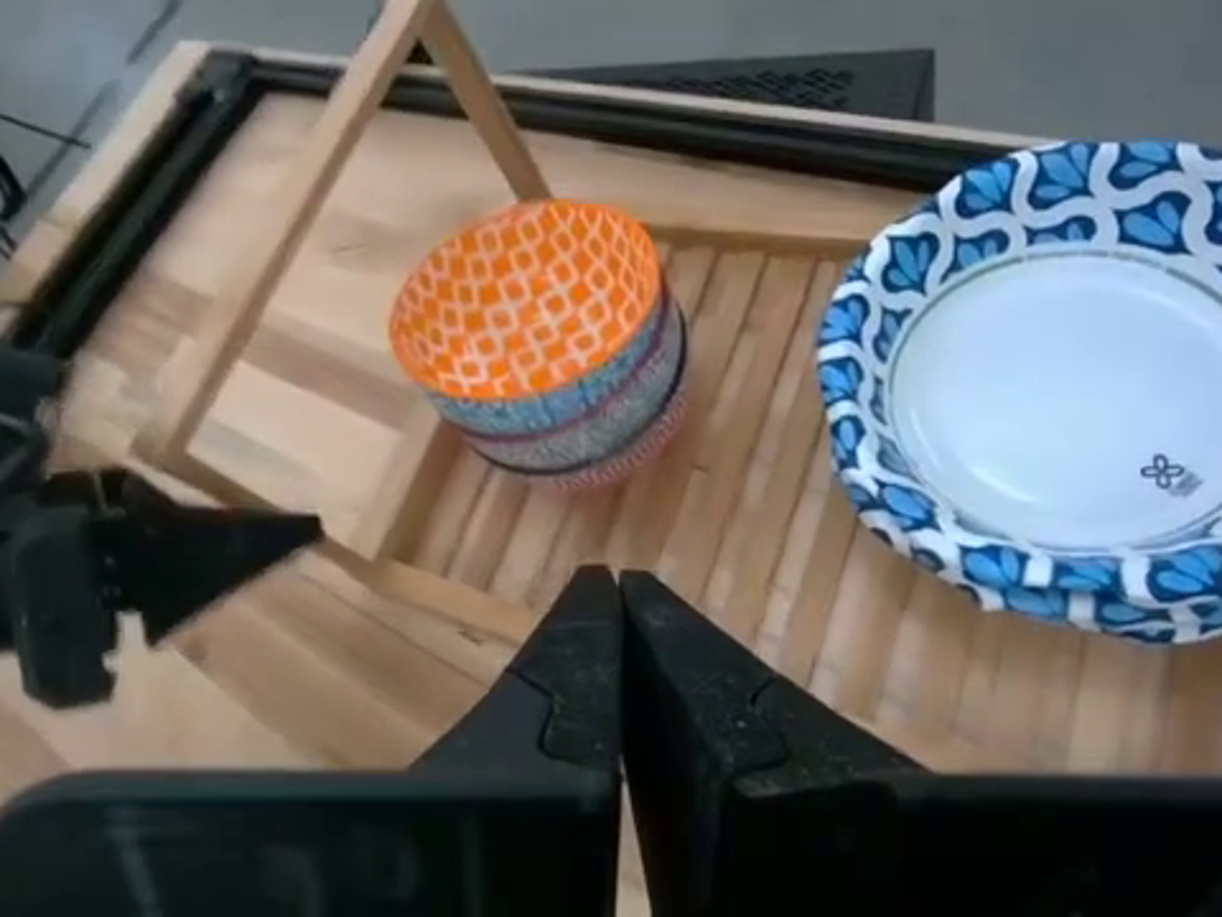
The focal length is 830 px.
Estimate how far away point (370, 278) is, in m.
0.572
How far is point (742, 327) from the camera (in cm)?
43.6
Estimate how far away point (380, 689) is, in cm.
42.6
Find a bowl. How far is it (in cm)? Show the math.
Location: (533, 309)
Edges: (419, 383), (652, 247)
Size in pixels = sqrt((652 - 419)^2 + (383 - 247)^2) = 270 px
Real size ≈ 11.3 cm
Distance = focal length * real size / size in pixels = 830 * 11.3 / 270 = 34.7 cm
